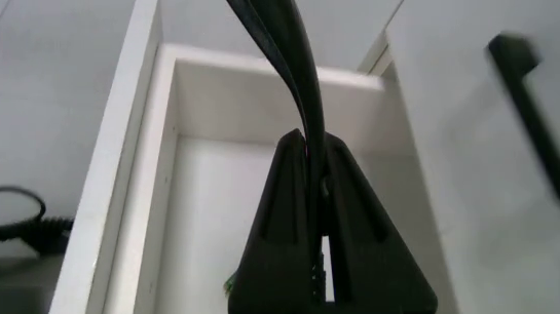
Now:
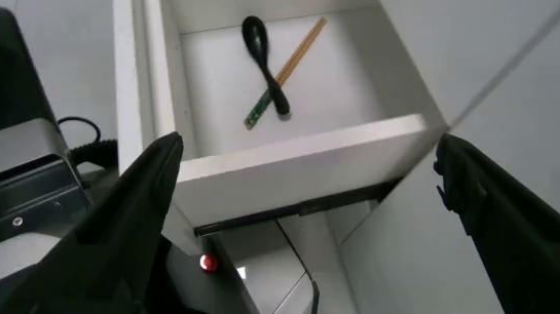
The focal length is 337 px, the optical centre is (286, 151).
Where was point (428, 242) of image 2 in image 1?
out of view
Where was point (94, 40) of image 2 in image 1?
[86, 61]
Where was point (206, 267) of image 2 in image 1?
out of view
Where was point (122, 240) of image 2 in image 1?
on the gripper
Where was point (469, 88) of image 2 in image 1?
out of view
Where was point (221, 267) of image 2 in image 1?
out of view
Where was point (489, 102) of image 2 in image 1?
out of view
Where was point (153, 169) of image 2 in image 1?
on the gripper
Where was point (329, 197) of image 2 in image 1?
out of view
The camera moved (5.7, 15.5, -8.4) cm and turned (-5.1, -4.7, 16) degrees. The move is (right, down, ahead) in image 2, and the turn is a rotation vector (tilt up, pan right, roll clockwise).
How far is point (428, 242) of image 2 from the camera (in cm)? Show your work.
Same point in image 1: out of view, so can't triangulate
Depth by eye ≈ 31.7 cm
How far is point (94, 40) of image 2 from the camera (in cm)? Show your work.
Same point in image 1: (86, 61)
Lens distortion: small
Without the rotation = (86, 61) rotated by (5.1, 4.7, -16) degrees = (98, 87)
Disparity in y = 87 - 40 = 47 px
Pixels from centre = 87 - 151 = -64 px
Depth = (focal length · move down - pixels from centre · move ahead) / disparity = (337 · 15.5 - (-64) · (-8.4)) / 47 = (5223.5 - 537.6) / 47 = 4685.9 / 47 = 99.7 cm
